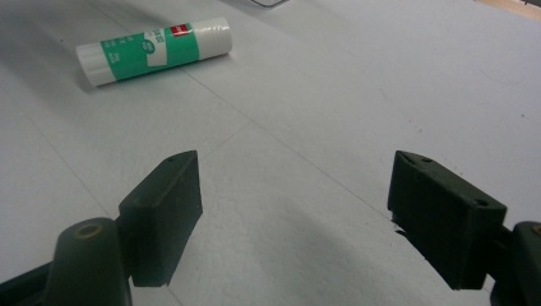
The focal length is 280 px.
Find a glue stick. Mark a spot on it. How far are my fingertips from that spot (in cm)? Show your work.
Where the fingertips would meet: pixel (291, 174), depth ≈ 11.2 cm
Glue stick: pixel (119, 59), depth ≈ 17.3 cm
Forward = object depth - fingertip depth = 17.3 - 11.2 = 6.1 cm
Right of the fingertips ≈ -10.4 cm
Down from the fingertips ≈ -6.8 cm
Straight-line distance = sqrt(forward^2 + right^2 + down^2) = sqrt(6.1^2 + (-10.4)^2 + (-6.8)^2) = 13.8 cm
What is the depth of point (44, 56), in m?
0.197
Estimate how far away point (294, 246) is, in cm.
13.0
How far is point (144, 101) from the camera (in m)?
0.178
